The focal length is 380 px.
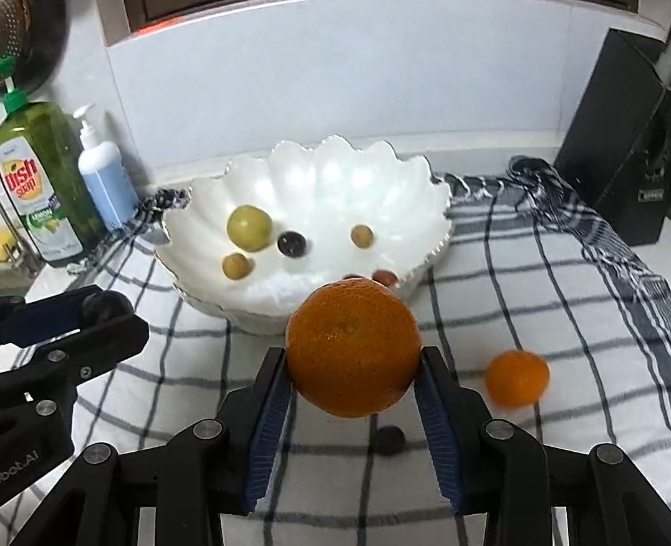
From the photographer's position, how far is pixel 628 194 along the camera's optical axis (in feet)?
1.034

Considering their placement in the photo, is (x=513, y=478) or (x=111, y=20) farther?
(x=111, y=20)

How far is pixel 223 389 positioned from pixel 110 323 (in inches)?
6.66

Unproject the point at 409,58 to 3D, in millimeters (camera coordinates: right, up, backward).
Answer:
(85, 250, -395)

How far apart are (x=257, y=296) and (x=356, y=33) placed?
307 millimetres

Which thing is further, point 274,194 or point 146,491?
point 274,194

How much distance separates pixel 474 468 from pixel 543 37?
1.637 feet

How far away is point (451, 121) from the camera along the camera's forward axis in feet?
1.478

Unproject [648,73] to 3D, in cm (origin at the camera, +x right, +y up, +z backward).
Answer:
(28.2, 17.7, -22.4)

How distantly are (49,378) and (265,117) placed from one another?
414 millimetres

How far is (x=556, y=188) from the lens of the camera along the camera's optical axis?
408mm

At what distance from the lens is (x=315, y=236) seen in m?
0.412

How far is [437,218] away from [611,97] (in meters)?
0.238

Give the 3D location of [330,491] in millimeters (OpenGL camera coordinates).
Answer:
(-5, -143, -223)

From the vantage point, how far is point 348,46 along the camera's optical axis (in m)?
0.385

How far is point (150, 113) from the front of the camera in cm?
42.6

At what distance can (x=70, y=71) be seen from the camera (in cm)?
36.8

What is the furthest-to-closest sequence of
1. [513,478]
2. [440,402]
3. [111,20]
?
[111,20] → [440,402] → [513,478]

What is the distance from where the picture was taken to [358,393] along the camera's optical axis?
10.7cm

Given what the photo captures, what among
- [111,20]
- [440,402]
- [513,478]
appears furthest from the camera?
[111,20]

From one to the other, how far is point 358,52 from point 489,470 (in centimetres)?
43.6

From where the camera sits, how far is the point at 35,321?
0.129 metres

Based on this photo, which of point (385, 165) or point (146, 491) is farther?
point (385, 165)
